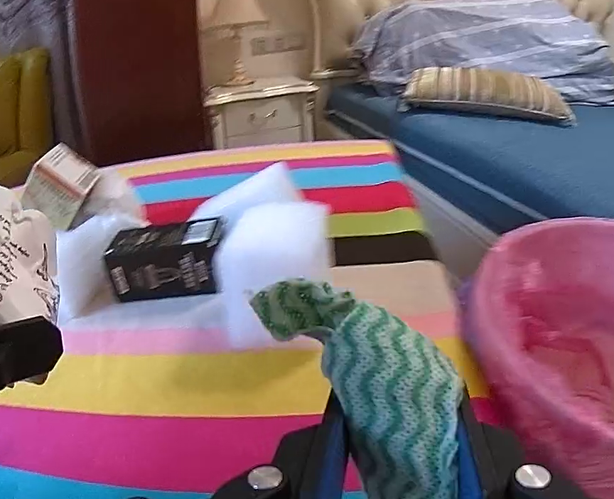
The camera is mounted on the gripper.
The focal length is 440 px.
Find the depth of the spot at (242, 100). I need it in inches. Estimated at 67in.
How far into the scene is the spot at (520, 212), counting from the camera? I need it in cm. Maybe 84cm.
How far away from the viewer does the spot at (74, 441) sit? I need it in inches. Estimated at 7in.
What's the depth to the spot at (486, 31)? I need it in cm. It's 156cm away.
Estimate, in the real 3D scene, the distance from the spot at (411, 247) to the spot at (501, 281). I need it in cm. It comes to 9cm.
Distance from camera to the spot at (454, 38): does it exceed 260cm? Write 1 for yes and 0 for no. 0
